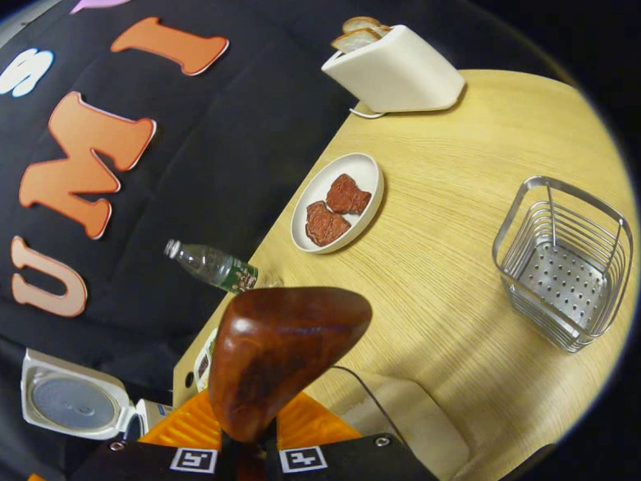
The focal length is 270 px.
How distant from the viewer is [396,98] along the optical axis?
352 millimetres

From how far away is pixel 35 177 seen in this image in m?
0.35

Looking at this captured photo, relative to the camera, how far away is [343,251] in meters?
0.40

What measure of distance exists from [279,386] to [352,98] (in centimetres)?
75.7

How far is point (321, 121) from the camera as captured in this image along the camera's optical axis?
2.053 ft

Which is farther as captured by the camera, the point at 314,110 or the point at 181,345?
the point at 181,345

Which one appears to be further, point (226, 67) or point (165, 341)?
point (165, 341)

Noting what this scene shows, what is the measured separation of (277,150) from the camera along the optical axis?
2.022 feet

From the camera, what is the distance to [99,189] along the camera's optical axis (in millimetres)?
461

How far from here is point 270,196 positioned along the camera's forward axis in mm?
669

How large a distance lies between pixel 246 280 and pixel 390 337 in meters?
0.26

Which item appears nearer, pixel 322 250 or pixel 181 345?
pixel 322 250

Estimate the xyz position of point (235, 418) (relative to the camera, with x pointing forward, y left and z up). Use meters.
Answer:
(0.062, 0.023, -0.064)

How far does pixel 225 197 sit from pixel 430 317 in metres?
0.56

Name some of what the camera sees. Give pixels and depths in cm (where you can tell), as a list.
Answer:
- empty chopstick holder (563, 259)
- wooden spoon (276, 355): 5.3 cm

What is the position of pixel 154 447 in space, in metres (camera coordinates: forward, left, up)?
(0.045, 0.046, -0.075)

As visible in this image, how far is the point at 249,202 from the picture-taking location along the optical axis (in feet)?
2.14

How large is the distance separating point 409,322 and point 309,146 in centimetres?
54.9
